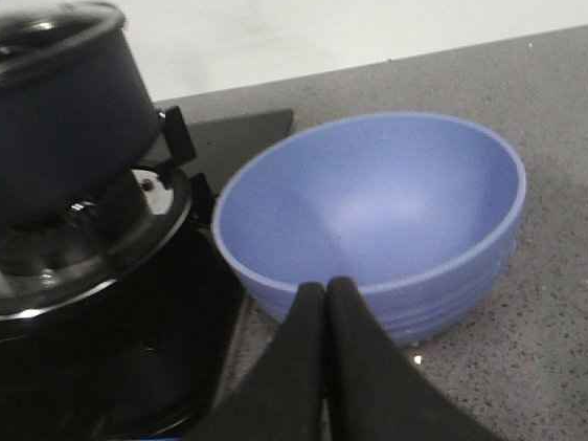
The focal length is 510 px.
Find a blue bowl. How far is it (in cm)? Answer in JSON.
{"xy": [377, 212], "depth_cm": 31.6}
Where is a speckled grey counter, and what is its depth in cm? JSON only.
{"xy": [575, 283], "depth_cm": 26.3}
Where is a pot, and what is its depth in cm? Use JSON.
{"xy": [62, 116], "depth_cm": 28.8}
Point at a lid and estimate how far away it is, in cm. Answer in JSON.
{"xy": [51, 27], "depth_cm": 35.6}
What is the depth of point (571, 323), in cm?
24.3
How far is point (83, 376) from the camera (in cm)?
27.0
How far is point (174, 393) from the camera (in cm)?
24.8
